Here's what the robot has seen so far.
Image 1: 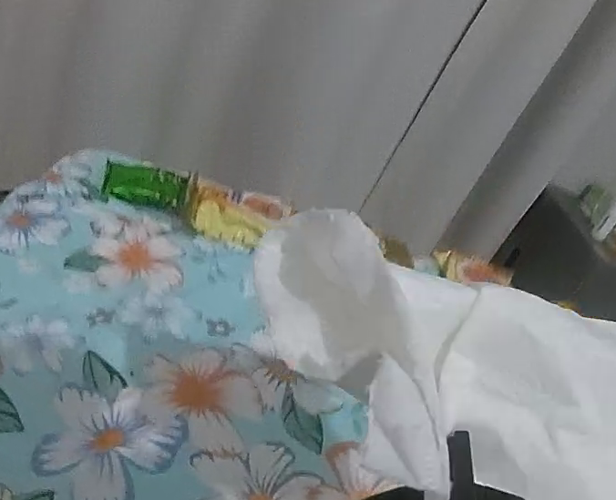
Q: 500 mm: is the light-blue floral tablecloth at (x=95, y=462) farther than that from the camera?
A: no
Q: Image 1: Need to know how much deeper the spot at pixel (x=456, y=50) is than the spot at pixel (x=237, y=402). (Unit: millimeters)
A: 748 mm
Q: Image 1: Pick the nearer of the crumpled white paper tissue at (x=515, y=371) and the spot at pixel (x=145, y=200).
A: the crumpled white paper tissue at (x=515, y=371)
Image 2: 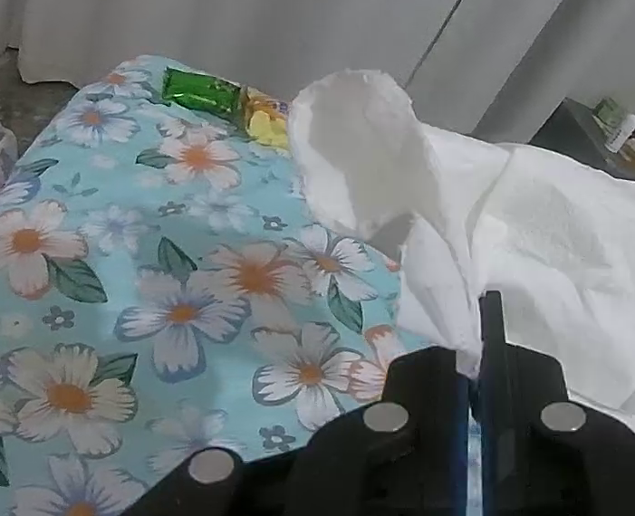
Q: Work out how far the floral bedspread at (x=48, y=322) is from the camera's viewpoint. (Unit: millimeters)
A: 269 mm
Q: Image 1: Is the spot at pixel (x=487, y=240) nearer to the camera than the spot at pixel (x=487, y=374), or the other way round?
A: the spot at pixel (x=487, y=374)
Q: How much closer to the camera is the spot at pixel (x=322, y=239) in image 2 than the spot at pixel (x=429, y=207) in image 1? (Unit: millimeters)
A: 793 mm
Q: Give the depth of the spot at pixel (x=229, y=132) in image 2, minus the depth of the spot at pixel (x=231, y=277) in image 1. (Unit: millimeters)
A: 70 mm
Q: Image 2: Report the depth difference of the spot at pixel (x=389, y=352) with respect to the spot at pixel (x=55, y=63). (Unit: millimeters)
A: -754 mm
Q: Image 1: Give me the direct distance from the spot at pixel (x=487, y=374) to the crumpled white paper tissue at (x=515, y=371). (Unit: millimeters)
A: 8 mm
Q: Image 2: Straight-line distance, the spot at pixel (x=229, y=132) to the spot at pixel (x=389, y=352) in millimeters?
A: 222 mm
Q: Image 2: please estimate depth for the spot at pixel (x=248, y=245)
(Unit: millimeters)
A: 363 mm
